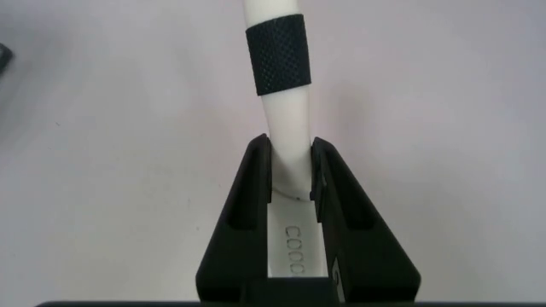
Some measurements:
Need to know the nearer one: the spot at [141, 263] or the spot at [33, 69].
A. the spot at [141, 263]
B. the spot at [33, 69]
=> A
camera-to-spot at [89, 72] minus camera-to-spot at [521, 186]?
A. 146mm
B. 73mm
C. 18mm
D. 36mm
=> D
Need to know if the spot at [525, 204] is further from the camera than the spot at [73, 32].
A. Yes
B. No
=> B
